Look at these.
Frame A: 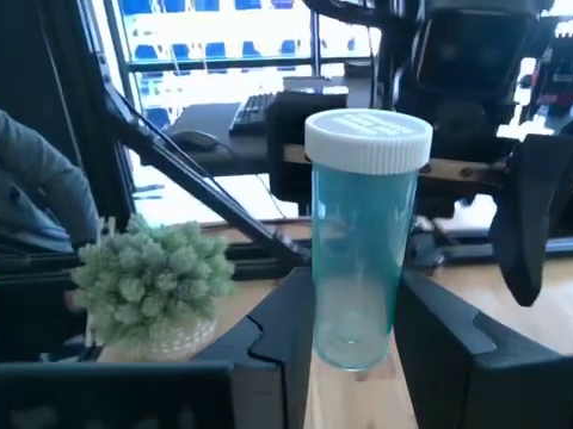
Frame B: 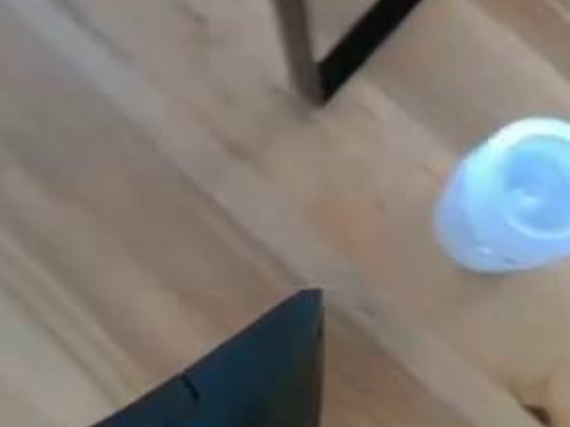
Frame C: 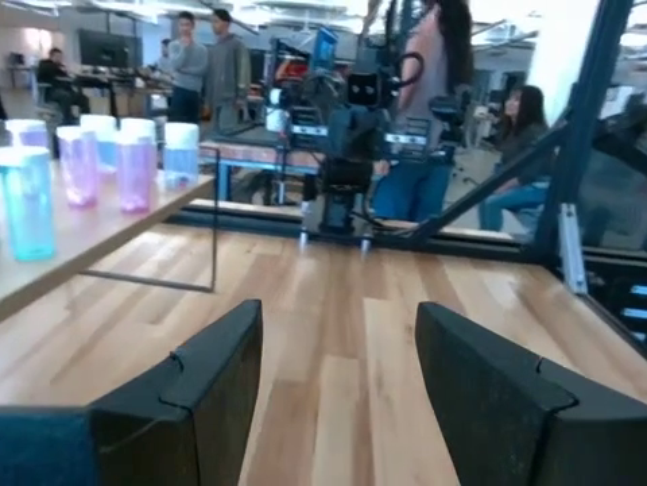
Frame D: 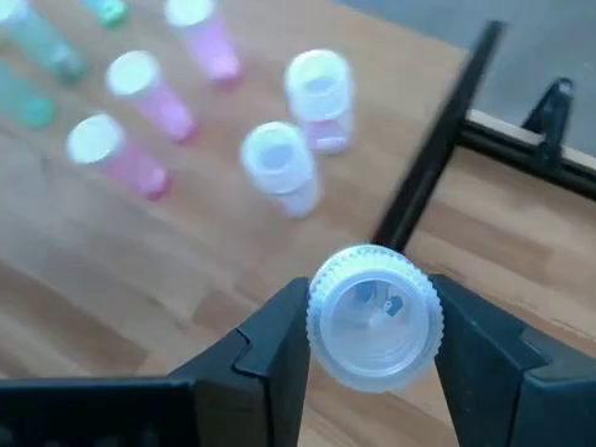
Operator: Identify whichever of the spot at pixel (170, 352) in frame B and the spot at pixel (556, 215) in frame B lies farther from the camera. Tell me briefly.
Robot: That's the spot at pixel (170, 352) in frame B.
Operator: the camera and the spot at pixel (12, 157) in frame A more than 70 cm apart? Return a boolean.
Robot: True
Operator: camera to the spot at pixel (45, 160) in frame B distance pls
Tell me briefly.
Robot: Maybe 21.1 cm.
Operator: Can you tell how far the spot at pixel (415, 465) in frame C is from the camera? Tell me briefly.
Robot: I'd say 32.3 cm.
